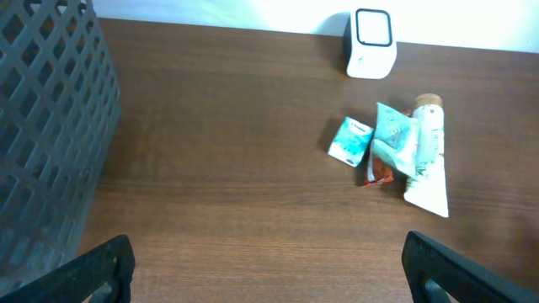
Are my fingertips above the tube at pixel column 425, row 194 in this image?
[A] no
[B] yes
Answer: A
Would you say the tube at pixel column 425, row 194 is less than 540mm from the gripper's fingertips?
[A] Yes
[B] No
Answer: A
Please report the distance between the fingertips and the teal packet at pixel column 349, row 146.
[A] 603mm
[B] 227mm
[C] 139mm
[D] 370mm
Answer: D
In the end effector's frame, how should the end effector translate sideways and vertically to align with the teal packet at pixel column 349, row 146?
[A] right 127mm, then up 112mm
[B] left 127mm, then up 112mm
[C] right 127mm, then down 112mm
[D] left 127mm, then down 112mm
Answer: C
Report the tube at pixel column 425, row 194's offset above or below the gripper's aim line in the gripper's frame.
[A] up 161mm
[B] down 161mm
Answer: B
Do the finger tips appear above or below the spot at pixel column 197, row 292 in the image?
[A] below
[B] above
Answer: B
